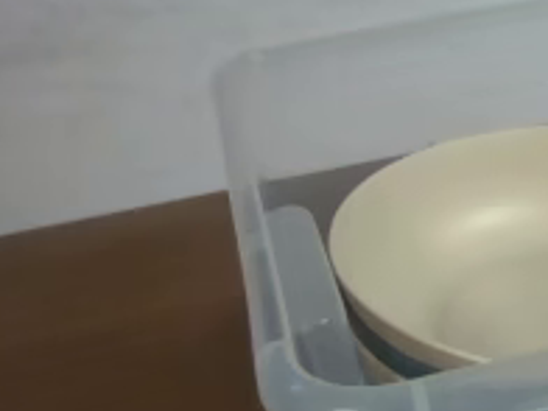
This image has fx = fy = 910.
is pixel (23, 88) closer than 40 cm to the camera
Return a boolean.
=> False
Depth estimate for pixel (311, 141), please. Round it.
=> 43 cm.
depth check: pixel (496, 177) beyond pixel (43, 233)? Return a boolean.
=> False
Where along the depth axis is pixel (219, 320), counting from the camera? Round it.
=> 48 cm.
